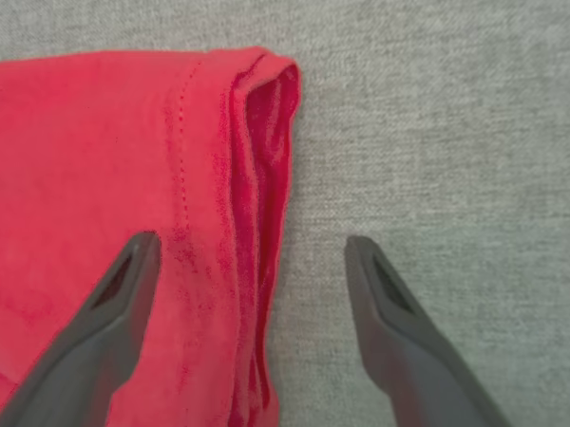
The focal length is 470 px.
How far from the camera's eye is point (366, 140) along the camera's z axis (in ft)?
0.388

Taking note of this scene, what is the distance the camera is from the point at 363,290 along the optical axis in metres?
0.092

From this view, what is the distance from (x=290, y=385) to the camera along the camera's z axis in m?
0.132

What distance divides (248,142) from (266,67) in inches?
0.73

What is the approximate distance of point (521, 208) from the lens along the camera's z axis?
0.363 feet

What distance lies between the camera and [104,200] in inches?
4.96

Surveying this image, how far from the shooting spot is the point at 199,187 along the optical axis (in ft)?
0.359

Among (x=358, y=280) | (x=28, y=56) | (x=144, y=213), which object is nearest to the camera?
(x=358, y=280)

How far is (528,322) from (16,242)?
14.6 cm

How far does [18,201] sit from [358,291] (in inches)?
4.33

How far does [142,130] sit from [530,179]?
91 millimetres

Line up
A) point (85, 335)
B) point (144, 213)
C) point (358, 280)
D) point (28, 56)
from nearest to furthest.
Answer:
point (85, 335), point (358, 280), point (144, 213), point (28, 56)

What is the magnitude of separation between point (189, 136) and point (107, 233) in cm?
4.2

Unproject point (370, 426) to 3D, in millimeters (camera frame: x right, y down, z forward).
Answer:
(22, 57, 127)

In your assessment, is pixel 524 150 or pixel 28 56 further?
pixel 28 56

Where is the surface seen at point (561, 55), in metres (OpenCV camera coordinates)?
(0.059, -0.034, 0.105)

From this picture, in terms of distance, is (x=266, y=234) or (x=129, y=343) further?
(x=266, y=234)

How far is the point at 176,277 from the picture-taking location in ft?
0.393

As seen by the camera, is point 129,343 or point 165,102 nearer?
point 129,343

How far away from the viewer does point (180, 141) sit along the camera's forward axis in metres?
0.109

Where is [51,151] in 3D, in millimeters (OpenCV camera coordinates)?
(-69, -18, 131)

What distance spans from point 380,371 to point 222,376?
4.9 cm

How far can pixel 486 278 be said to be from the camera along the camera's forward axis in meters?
0.114
